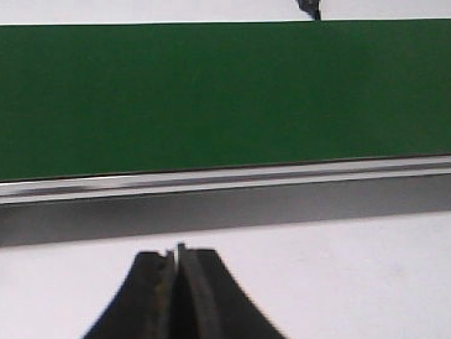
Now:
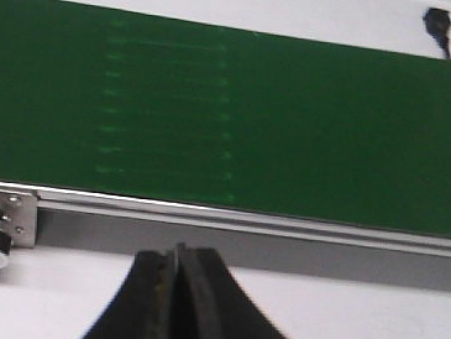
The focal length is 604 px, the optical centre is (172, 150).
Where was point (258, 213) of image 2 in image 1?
[158, 175]
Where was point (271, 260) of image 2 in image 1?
[188, 225]
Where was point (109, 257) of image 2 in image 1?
[35, 250]
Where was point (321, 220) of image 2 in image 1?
[216, 171]
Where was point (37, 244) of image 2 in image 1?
out of view
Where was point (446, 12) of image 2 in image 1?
out of view
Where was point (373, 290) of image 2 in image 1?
[284, 234]
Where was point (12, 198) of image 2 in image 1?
out of view
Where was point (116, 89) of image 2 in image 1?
[13, 93]
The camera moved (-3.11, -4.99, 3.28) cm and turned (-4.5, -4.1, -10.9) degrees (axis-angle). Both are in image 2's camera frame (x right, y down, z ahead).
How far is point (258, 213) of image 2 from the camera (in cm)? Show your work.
In image 1: (158, 175)
Lens distortion: small
Without the rotation = (158, 175) rotated by (4.5, 4.1, 10.9) degrees = (201, 129)
Parallax in y = 129 − 213 = -84 px
Pixels from centre = 129 − 150 = -21 px
Depth = (focal length × move down − pixels from centre × move ahead) / parallax = (604 × (-4.99) − (-21) × 3.28) / (-84) = (-3013.96 − (-68.88)) / (-84) = -2945.08 / (-84) = 35.1 cm
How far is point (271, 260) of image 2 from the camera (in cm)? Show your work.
In image 1: (188, 225)
Lens distortion: small
Without the rotation = (188, 225) rotated by (4.5, 4.1, 10.9) degrees = (221, 183)
Parallax in y = 183 − 260 = -77 px
Pixels from centre = 183 − 150 = 33 px
Depth = (focal length × move down − pixels from centre × move ahead) / parallax = (604 × (-4.99) − 33 × 3.28) / (-77) = (-3013.96 − 108.24) / (-77) = -3122.2 / (-77) = 40.5 cm
